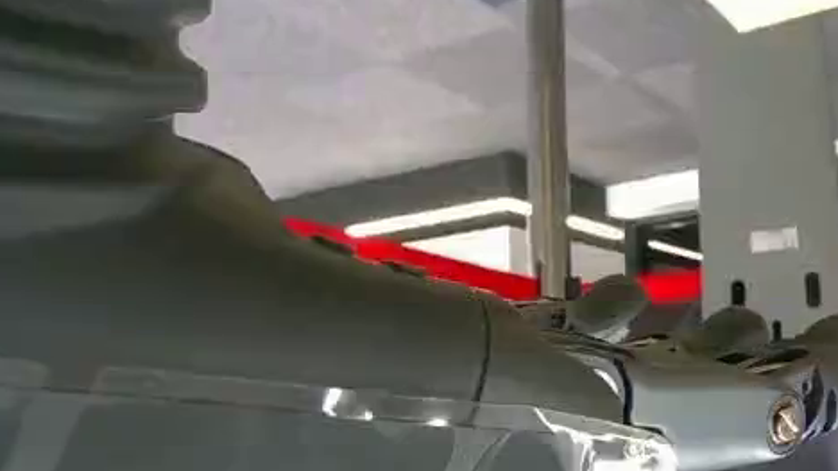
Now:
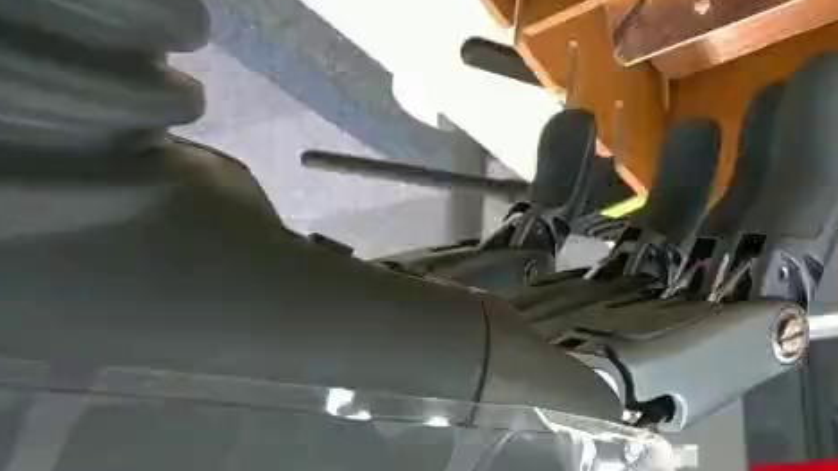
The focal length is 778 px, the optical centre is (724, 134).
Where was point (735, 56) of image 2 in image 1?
out of view
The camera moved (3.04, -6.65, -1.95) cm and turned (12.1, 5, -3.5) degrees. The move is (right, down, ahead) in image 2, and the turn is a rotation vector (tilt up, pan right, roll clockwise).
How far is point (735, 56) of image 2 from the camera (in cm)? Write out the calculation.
Match in image 1: out of view, so can't triangulate
Depth by eye ≈ 28.0 cm
